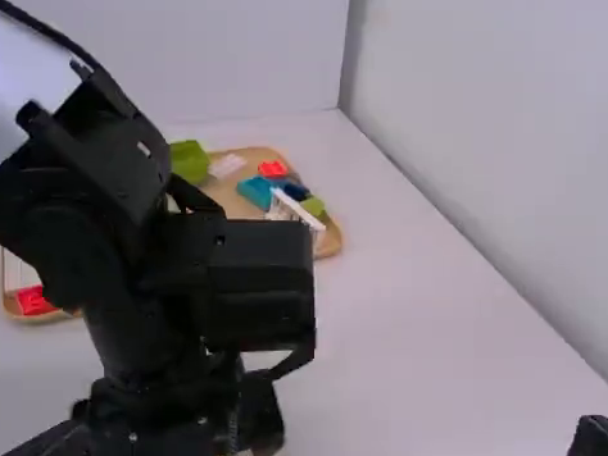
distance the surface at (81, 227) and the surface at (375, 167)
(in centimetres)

64.1 cm

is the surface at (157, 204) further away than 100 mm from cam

yep

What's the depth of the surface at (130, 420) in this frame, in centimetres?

28.5 cm

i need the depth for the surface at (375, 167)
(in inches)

31.8 in

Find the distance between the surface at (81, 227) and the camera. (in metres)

0.207 m

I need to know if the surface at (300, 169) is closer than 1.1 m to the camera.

yep

